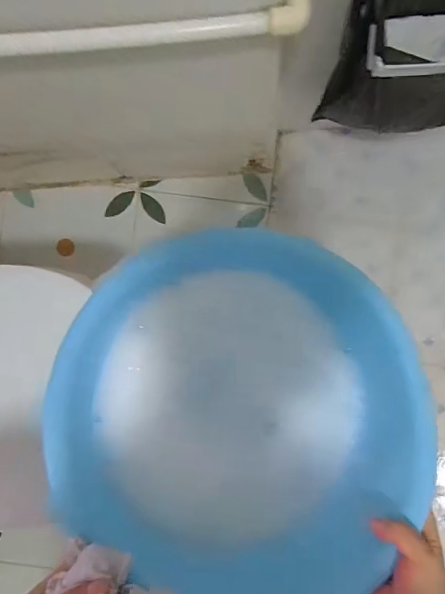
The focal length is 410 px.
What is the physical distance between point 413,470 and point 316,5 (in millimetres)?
742

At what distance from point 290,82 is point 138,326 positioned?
599 millimetres

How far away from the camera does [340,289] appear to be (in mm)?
451

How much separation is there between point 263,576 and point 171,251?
35.3cm

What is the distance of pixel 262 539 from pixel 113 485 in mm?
169

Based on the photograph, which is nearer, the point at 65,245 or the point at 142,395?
the point at 142,395

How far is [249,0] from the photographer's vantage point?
55.2 centimetres

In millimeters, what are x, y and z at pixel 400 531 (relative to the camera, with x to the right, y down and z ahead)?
(165, 218, 353)

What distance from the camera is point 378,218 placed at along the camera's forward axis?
1007 millimetres

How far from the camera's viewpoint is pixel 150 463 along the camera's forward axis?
16.95 inches

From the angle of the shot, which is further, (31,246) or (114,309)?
(31,246)

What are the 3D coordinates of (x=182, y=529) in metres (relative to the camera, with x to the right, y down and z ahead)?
(-0.043, 0.245, 0.418)

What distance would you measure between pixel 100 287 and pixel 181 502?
0.790 feet

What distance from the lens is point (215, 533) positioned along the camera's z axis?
1.387 feet

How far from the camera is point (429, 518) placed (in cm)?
37.4

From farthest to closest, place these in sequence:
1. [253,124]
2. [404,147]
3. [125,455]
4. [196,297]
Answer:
1. [404,147]
2. [253,124]
3. [196,297]
4. [125,455]

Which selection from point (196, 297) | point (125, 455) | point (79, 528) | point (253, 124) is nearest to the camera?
point (79, 528)

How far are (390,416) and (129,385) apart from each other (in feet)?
0.912

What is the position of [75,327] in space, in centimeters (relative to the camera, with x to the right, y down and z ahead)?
(-13.9, 3.1, 40.5)

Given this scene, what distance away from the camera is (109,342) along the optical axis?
0.426m

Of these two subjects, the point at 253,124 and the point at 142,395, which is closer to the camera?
the point at 142,395

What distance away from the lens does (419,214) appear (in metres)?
0.978

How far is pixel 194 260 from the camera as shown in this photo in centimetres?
45.7
